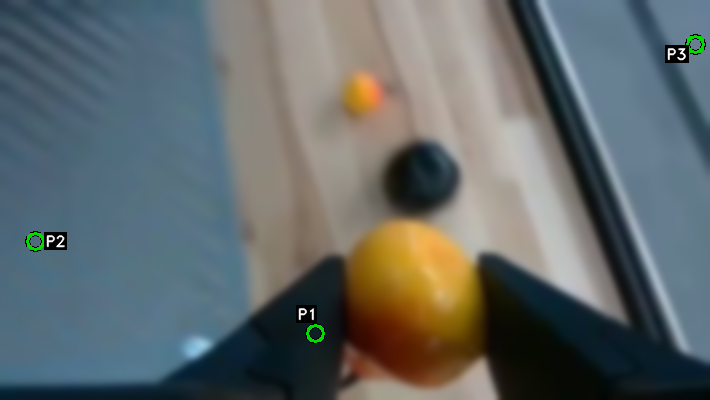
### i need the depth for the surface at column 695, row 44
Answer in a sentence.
I'd estimate 67.3 inches.

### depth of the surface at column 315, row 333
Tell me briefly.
Close to 2.9 inches.

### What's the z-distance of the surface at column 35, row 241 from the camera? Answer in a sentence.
It's roughly 8.7 inches from the lens.

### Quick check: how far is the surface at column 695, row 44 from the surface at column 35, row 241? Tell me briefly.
Around 81.4 inches.

